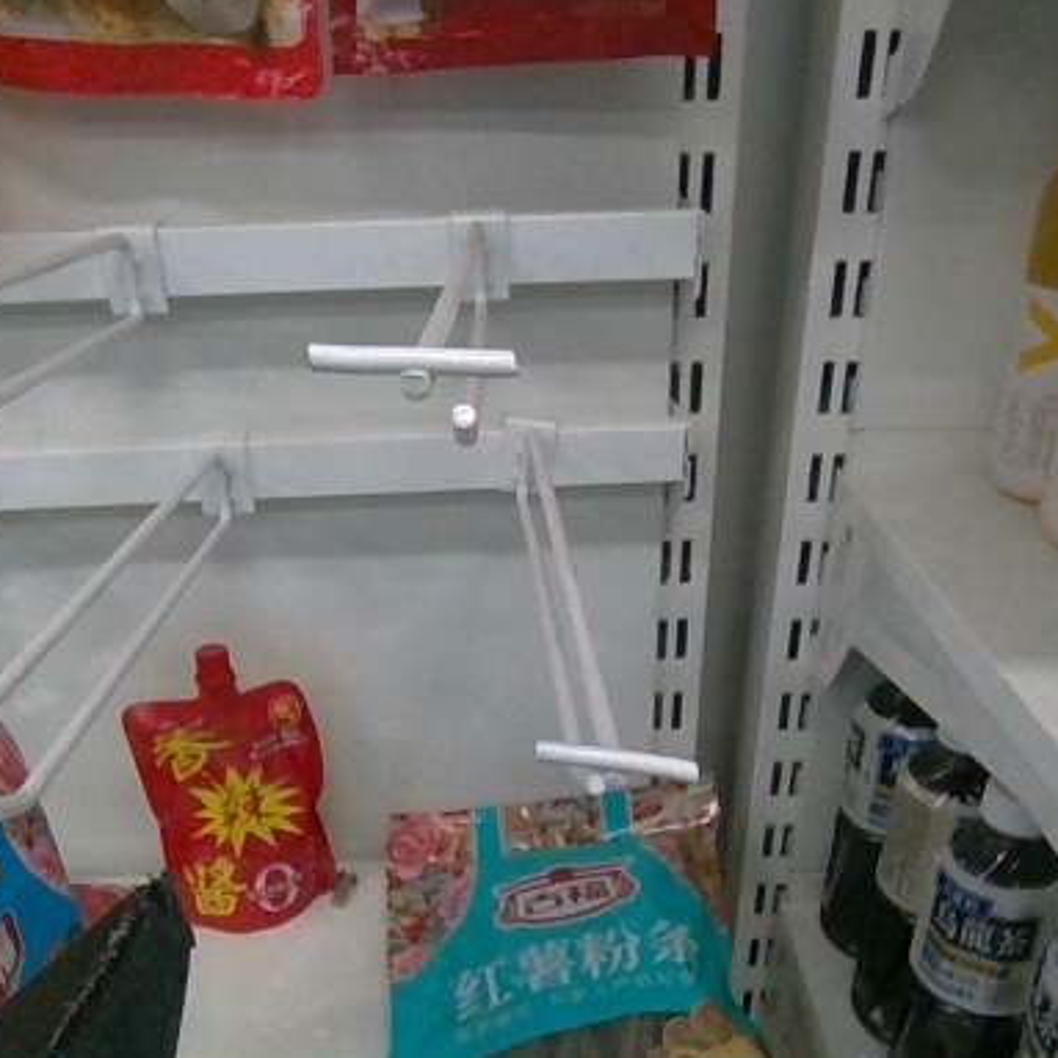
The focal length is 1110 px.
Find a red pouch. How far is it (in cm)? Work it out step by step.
Location: (230, 769)
Endpoints: (155, 812), (321, 759)
Size in pixels = √((321 − 155)² + (812 − 759)²) = 174 px
Physical size ≈ 9.3 cm
Depth = focal length × physical size ÷ size in pixels = 1110 × 9.3 ÷ 174 = 59.3 cm
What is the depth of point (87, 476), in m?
0.530
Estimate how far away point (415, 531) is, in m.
0.590
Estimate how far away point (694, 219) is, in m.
0.494
